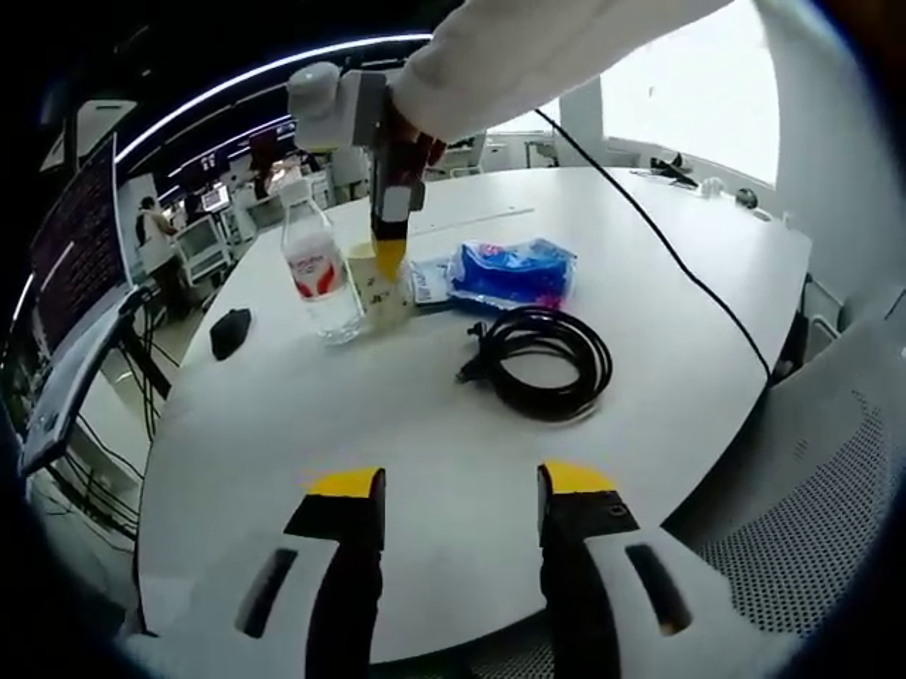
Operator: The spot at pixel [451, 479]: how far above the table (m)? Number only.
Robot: 0.00
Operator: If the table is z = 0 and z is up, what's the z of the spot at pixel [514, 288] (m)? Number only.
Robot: 0.02
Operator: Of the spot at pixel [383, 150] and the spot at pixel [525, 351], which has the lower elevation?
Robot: spot at pixel [525, 351]
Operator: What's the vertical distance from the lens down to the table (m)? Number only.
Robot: 0.19
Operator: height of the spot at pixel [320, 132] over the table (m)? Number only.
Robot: 0.21
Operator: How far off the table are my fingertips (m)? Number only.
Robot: 0.07
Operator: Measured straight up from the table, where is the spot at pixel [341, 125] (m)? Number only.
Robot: 0.21
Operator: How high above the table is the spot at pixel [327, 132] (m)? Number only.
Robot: 0.21
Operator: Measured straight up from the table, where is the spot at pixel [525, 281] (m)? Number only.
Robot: 0.03
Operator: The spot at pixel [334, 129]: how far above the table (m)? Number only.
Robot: 0.21
